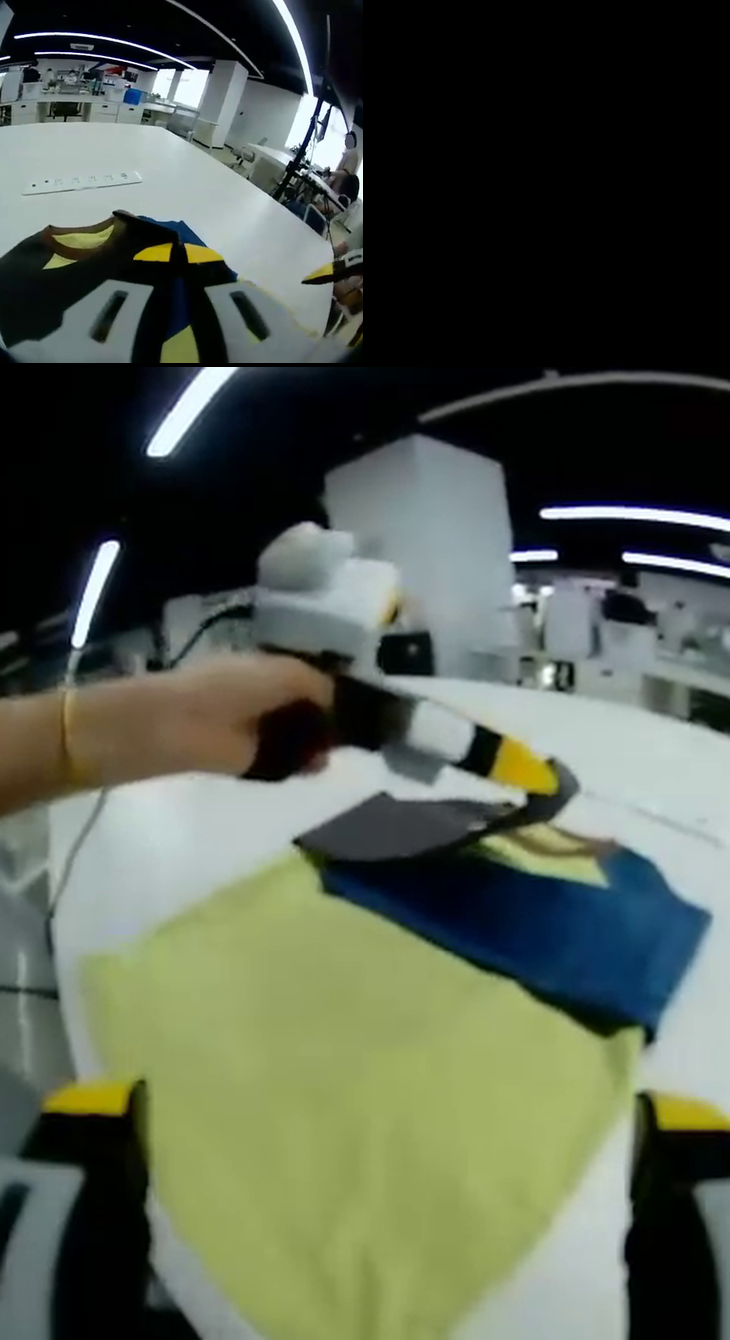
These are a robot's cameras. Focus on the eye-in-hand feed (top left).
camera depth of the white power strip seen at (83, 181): 313 mm.
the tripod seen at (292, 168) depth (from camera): 667 mm.
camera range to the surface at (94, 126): 686 mm.
